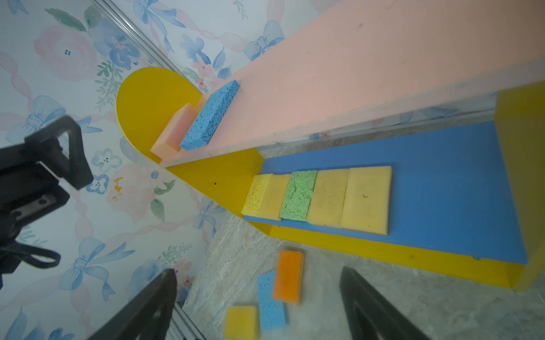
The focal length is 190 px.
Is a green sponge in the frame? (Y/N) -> Y
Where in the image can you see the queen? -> not in this picture
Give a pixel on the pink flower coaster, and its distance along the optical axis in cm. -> not visible
